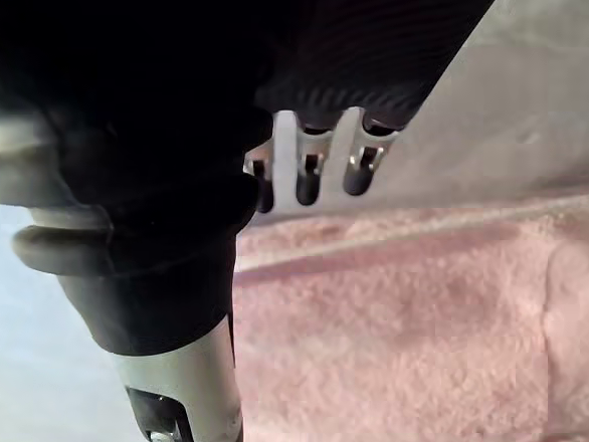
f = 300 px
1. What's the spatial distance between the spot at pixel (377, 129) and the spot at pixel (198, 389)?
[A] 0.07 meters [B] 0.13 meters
B
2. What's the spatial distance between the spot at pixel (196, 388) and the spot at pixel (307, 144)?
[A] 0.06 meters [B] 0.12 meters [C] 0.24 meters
B
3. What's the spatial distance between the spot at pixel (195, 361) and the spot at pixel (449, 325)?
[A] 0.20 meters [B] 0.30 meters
A
